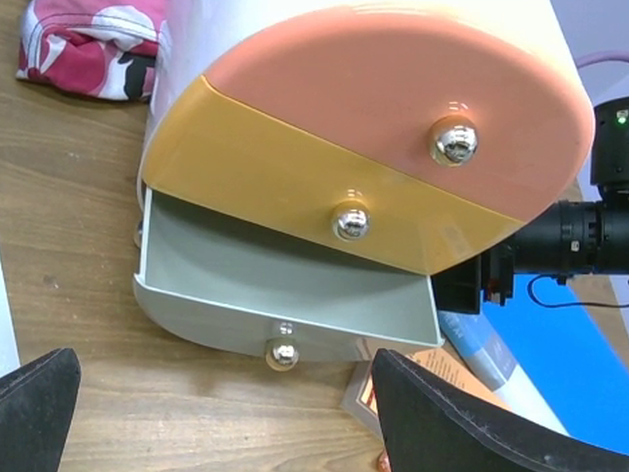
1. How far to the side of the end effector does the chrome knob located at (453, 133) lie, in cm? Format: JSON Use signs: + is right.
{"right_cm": 9.9}
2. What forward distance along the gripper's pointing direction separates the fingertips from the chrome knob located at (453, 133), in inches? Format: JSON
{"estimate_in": 4.9}
